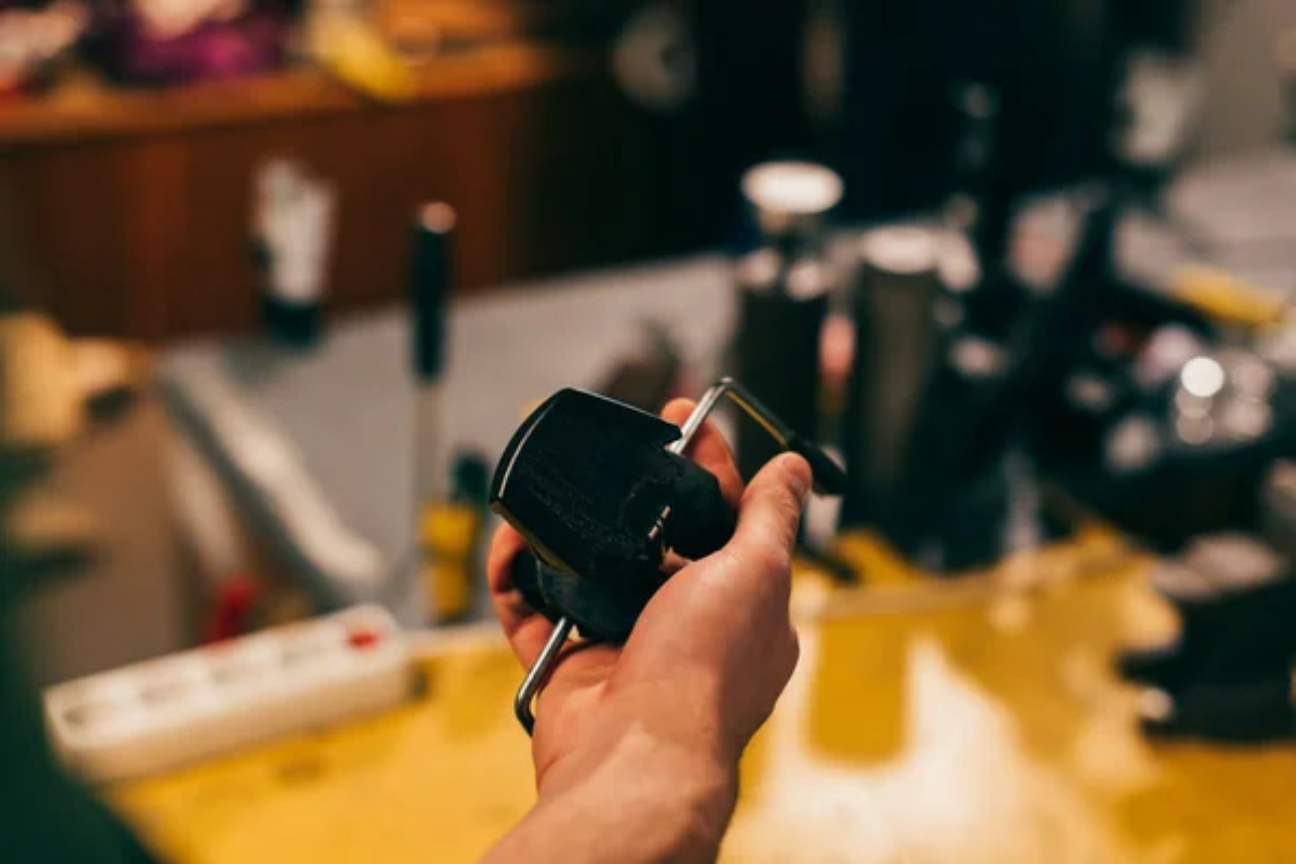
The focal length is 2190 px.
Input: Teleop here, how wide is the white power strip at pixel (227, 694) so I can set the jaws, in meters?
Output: 0.06
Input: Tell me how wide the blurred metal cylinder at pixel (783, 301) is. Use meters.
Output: 0.06
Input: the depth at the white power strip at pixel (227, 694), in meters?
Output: 1.33
